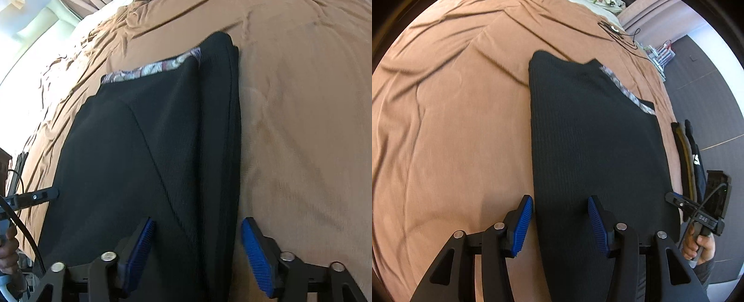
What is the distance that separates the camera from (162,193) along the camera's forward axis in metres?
0.12

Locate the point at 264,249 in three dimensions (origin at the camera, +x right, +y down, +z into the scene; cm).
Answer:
(3.4, 4.3, 7.0)

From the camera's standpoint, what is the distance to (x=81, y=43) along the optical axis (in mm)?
706

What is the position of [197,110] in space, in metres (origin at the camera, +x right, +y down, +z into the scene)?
(0.008, -0.031, 0.141)

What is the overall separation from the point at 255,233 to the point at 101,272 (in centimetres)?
7.5

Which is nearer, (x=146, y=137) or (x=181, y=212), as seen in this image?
(x=181, y=212)

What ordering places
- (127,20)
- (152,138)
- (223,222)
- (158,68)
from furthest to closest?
(127,20) → (158,68) → (152,138) → (223,222)

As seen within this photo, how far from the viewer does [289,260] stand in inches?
2.39

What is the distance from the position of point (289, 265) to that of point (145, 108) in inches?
6.38

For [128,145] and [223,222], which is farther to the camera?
[128,145]

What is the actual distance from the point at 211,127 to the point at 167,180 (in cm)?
4.8

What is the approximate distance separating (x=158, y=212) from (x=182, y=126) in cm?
6.3

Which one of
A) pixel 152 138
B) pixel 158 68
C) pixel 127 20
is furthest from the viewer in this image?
pixel 127 20

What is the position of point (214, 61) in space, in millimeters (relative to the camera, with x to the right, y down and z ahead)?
(25, -83, 161)

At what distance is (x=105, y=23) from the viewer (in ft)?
2.13

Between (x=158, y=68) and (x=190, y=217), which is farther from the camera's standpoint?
(x=158, y=68)

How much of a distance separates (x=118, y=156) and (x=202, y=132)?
7.9 cm

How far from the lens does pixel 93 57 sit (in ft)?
1.75

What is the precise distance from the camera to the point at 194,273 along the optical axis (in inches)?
3.59

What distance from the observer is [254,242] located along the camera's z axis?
0.261 feet

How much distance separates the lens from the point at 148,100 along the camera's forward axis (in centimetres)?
17.6

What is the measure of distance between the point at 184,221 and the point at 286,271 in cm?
6.6

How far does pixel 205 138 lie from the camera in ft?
0.43
